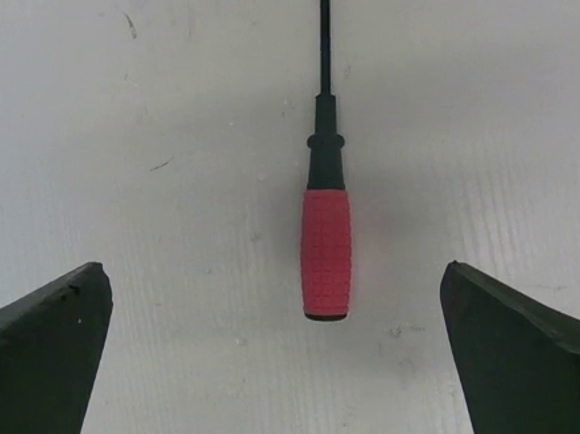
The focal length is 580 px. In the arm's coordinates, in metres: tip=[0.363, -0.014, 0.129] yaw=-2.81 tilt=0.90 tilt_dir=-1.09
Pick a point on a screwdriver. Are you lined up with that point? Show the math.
Screwdriver: pixel (324, 240)
Going straight down, the gripper lands at: (319, 248)
Gap right in the image ≈ 0.002 m
Gap up in the image ≈ 0.003 m
Image right, in the arm's axes = (cos(yaw), sin(yaw)) = (cos(-2.81), sin(-2.81)) = (-0.946, -0.326)
Image up, in the arm's axes = (-sin(yaw), cos(yaw)) = (0.326, -0.946)
Move = gap right × image right + gap up × image up = 0.002 × (-0.946, -0.326) + 0.003 × (0.326, -0.946) = (-0.001, -0.003) m
New position = tip + move = (0.363, -0.014) + (-0.001, -0.003) = (0.362, -0.017) m
Distance to move = √((-0.001)² + (-0.003)²) = 0.003 m
Lined up (within 0.02 m)? 0.003 < 0.02, so yes
